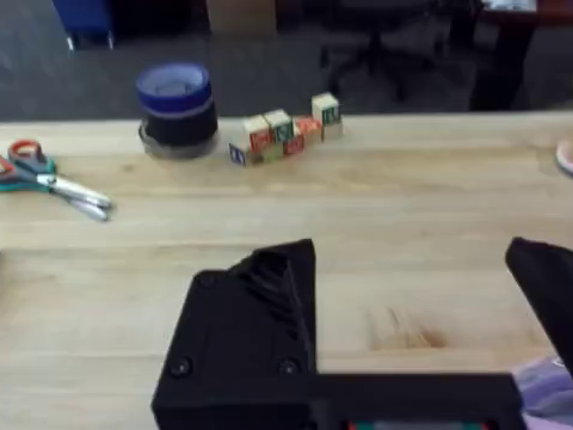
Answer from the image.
Query: Depth of the spot at 220,91 from the viewer? Tell me briefly.
Result: Maybe 2610 millimeters.
Query: i need the depth for the spot at 191,140
Answer in a sentence.
Result: It's 608 millimeters away.
Query: distance the spot at 220,91 and the spot at 191,140
Answer in a sentence.
Result: It's about 2114 millimeters.
Query: camera distance: the spot at 444,259 less than the spot at 153,87?
Result: yes
Query: The spot at 296,227 is less than 390 millimeters from camera, true?
Result: no
Query: Straight-line distance, the spot at 444,259 to the spot at 153,87? Tell me briefly.
Result: Straight line: 424 millimeters.
Query: Estimate the camera's range to the spot at 473,17. Tell me briefly.
Result: About 1284 millimeters.
